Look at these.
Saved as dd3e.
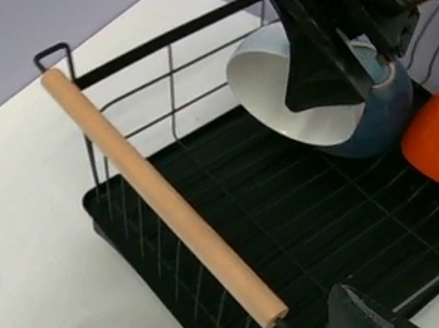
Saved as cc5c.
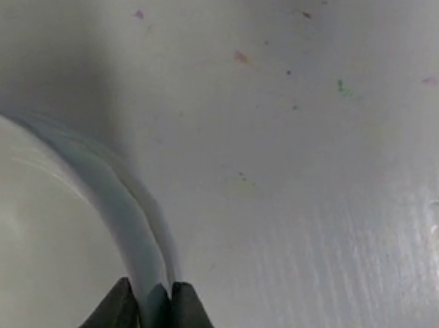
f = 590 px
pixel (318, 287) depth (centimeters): 21.6
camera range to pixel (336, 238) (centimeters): 21.6
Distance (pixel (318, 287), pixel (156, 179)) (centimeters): 7.3
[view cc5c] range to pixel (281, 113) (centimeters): 21.8
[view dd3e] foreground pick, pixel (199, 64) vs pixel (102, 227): pixel (102, 227)
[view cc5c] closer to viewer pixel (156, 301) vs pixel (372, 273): pixel (156, 301)
